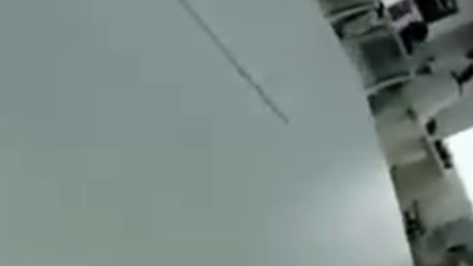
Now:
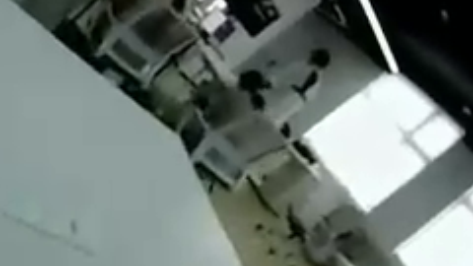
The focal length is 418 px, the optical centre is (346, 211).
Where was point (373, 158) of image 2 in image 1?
out of view
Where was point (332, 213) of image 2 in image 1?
[454, 222]
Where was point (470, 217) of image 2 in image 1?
out of view
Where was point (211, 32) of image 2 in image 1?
[387, 7]
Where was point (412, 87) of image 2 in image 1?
out of view
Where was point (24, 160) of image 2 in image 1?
out of view
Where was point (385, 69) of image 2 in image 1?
out of view
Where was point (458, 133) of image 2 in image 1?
out of view
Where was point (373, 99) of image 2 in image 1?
out of view
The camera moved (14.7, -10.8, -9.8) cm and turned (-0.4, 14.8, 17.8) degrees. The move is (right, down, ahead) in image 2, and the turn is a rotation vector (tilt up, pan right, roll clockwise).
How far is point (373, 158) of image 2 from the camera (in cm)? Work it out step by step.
Match in image 1: out of view, so can't triangulate
Depth ≈ 544.8 cm
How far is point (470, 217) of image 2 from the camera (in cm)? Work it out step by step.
Match in image 1: out of view, so can't triangulate
Depth ≈ 497.6 cm
